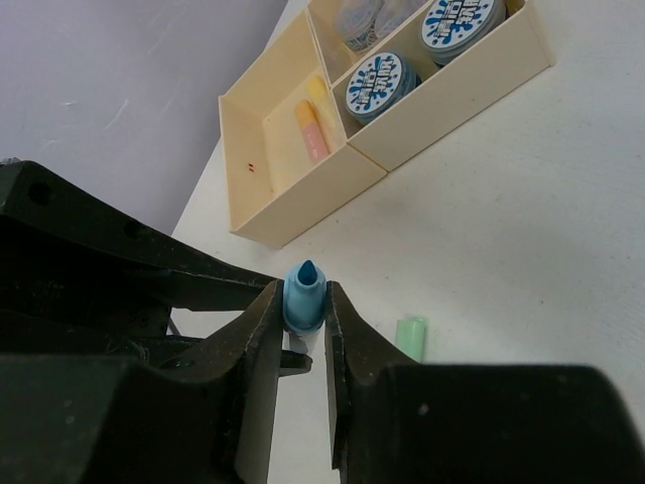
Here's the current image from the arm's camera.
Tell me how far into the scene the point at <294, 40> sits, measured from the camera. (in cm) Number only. 48.3
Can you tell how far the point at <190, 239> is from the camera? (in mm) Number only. 643
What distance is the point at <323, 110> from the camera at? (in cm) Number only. 46.8
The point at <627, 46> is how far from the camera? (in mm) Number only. 284
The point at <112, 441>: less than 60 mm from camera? Yes.
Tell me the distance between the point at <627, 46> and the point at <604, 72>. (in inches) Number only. 0.8
